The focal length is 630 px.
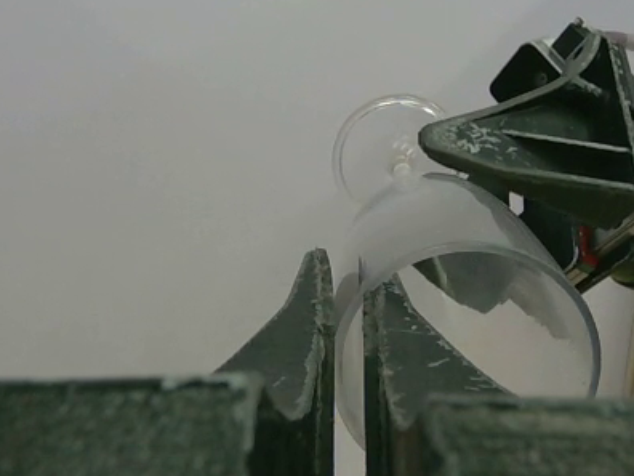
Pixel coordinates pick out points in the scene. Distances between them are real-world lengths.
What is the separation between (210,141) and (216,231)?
3.64 inches

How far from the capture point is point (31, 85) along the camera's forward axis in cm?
54.3

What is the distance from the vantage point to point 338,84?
671mm

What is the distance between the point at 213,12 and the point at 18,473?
0.612 m

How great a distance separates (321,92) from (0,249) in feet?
1.123

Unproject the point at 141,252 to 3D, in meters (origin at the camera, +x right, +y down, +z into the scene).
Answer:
(-0.170, 0.013, 0.622)

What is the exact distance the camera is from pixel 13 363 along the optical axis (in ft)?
1.950

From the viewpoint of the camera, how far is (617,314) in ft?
3.142

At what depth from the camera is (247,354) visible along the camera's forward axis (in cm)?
9.1

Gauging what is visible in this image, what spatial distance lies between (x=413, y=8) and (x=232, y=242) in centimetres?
33.1

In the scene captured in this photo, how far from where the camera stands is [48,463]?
34 mm

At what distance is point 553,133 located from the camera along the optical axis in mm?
240

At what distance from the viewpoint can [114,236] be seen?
0.606m

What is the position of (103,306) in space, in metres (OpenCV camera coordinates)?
(-0.205, 0.065, 0.618)

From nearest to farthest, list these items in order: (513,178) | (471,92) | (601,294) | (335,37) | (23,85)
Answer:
1. (513,178)
2. (23,85)
3. (335,37)
4. (471,92)
5. (601,294)

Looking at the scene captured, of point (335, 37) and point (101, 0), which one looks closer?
point (101, 0)

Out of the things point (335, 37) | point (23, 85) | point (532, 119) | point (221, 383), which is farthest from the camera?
point (335, 37)

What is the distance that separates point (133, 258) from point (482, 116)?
463 mm

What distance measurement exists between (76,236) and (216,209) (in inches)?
5.32

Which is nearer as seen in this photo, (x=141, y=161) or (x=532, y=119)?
(x=532, y=119)

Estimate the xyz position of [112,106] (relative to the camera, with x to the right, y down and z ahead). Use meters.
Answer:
(-0.187, -0.121, 0.576)

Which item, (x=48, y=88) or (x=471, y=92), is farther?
(x=471, y=92)

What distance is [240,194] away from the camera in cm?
65.2
